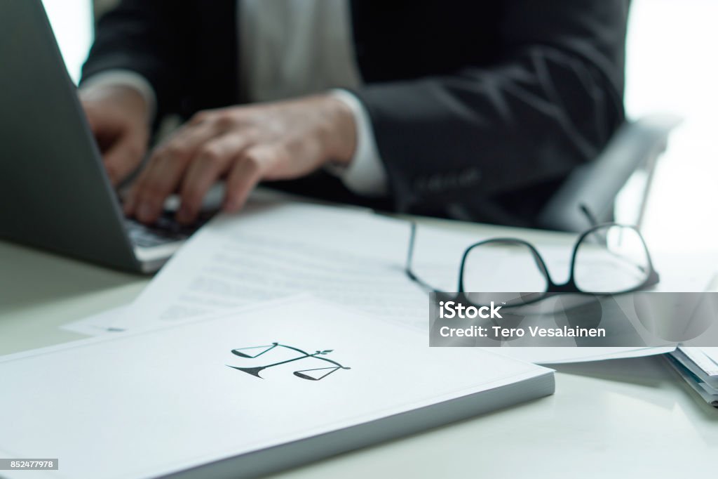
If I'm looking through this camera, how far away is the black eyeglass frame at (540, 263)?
Estimated at 60.3 cm.
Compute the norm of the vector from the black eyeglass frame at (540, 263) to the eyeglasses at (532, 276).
I'd say 3.9 cm.
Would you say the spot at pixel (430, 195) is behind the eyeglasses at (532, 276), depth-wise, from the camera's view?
Yep
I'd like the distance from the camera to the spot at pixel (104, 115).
Close to 94.7 cm.
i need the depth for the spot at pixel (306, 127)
It's 86.1 cm away.
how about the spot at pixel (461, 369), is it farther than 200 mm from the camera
Yep
